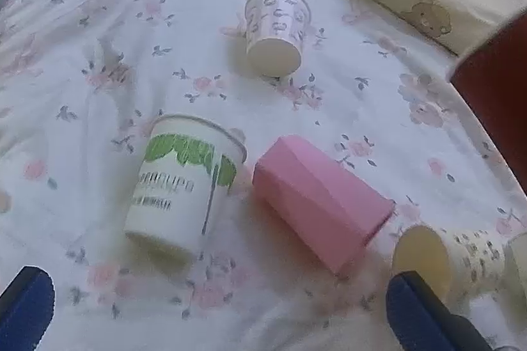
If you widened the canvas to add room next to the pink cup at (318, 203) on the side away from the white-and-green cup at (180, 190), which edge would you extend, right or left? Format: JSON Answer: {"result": "right"}
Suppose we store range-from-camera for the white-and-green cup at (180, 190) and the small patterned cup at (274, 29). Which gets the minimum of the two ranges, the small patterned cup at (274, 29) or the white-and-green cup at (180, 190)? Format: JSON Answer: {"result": "the white-and-green cup"}
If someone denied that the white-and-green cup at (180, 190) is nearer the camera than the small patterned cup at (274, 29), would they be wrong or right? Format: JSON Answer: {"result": "wrong"}
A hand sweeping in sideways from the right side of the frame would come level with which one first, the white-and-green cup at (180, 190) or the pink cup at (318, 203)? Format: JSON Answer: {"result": "the pink cup"}
